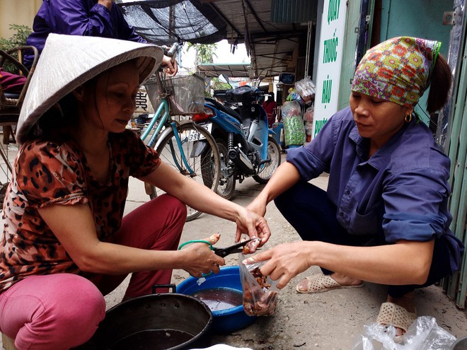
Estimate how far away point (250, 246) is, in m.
1.581
